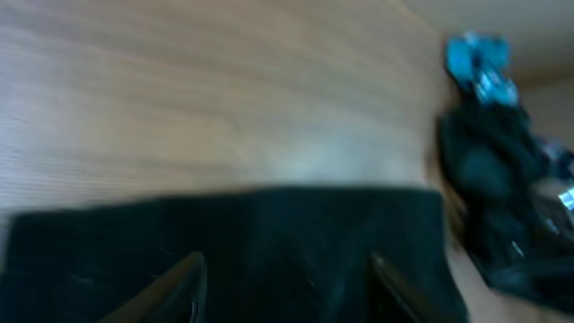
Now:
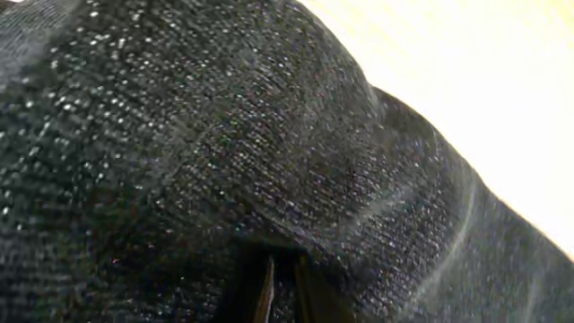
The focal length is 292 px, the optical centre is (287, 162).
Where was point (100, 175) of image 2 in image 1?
out of view
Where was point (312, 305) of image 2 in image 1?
on the gripper
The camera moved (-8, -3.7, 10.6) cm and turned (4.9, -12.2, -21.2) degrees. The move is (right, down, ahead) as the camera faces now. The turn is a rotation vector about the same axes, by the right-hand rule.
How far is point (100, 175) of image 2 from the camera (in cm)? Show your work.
In image 1: out of view, so can't triangulate
Depth ≈ 7.9 cm
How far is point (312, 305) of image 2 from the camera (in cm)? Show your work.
In image 1: it moves with the camera, so can't triangulate
Depth ≈ 6.2 cm
